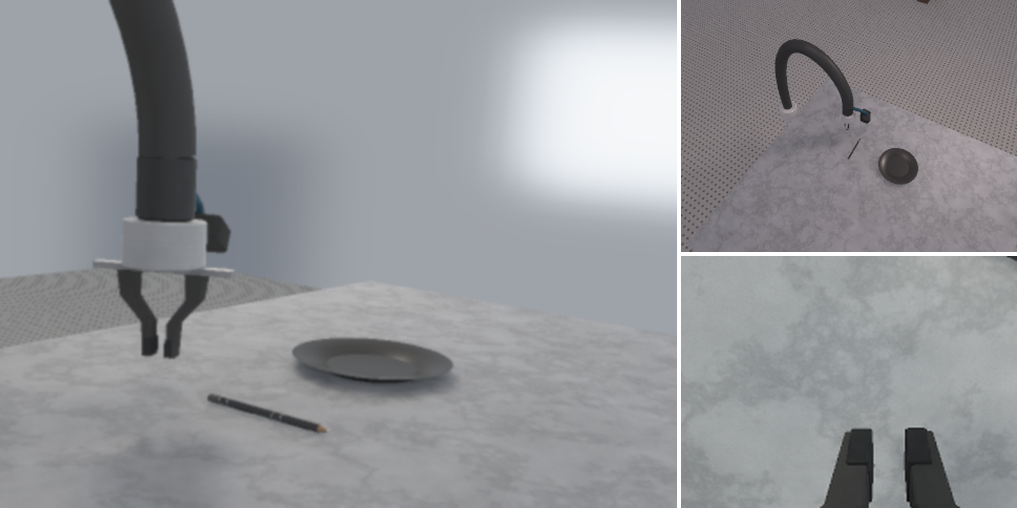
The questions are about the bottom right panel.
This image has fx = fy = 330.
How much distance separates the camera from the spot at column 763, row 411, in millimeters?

About 177 millimeters.

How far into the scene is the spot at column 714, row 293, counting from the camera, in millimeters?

About 148 millimeters.

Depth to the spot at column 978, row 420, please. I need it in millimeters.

About 170 millimeters.

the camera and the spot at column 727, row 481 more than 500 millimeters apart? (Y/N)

N.

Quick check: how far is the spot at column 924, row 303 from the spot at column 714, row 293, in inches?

About 4 inches.

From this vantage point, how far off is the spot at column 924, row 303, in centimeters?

About 14 centimeters.

